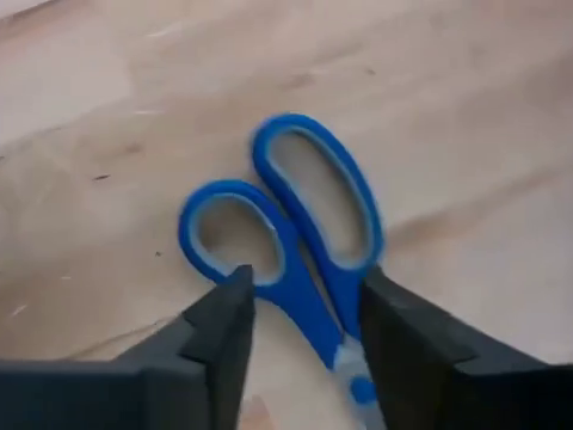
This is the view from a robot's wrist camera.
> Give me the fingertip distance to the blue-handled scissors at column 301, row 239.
From the end effector fingertips to the blue-handled scissors at column 301, row 239 it is 5.5 centimeters.
